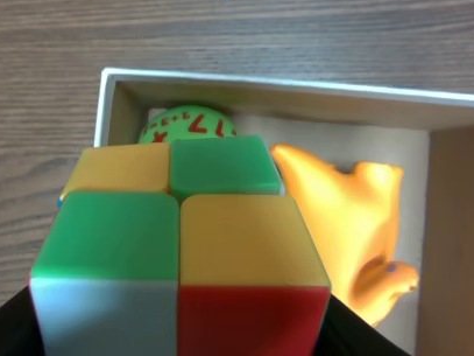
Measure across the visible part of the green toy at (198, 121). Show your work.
True span ≈ 4.5 cm
Opposite edges: (146, 126), (229, 119)
Apparent span = √((229 − 146)² + (126 − 119)²) = 83 px
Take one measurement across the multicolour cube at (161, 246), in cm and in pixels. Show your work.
True span ≈ 5.0 cm
Opposite edges: (43, 246), (313, 246)
Apparent span = 313 − 43 = 270 px
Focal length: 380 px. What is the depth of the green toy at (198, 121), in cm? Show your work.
Depth = focal length × true span / apparent span = 380 × 4.5 / 83 = 20.6 cm
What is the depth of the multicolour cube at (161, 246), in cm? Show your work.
Depth = focal length × true span / apparent span = 380 × 5.0 / 270 = 7.0 cm
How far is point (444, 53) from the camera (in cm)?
24.1
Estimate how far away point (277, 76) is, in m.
0.251
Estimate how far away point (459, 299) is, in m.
0.196
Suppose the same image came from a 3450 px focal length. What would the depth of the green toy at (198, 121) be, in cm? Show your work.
Depth = focal length × true span / apparent span = 3450 × 4.5 / 83 = 187.0 cm
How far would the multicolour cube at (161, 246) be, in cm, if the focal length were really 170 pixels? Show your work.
Depth = focal length × true span / apparent span = 170 × 5.0 / 270 = 3.1 cm
